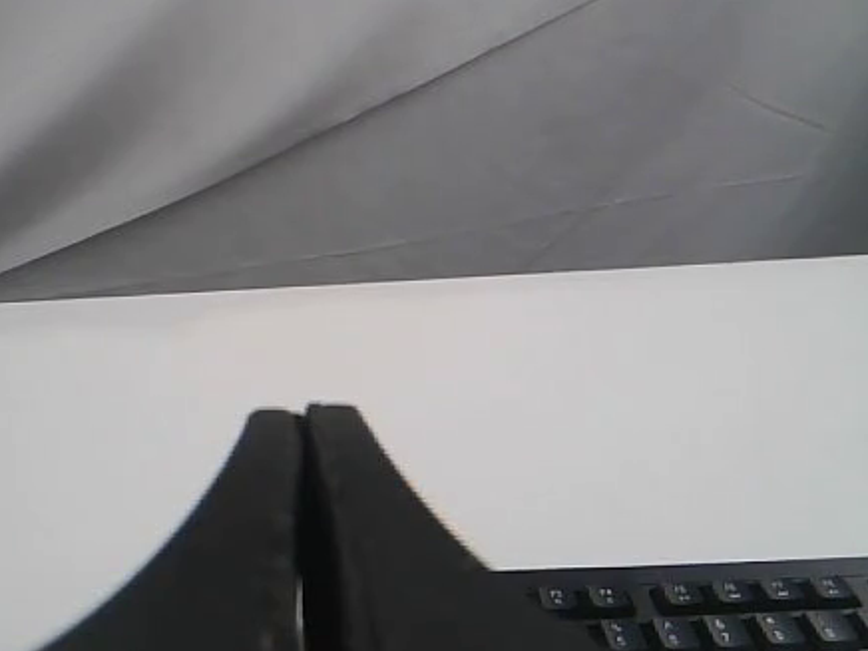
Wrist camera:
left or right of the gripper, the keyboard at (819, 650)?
right
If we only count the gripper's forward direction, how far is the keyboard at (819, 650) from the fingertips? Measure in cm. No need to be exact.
8 cm
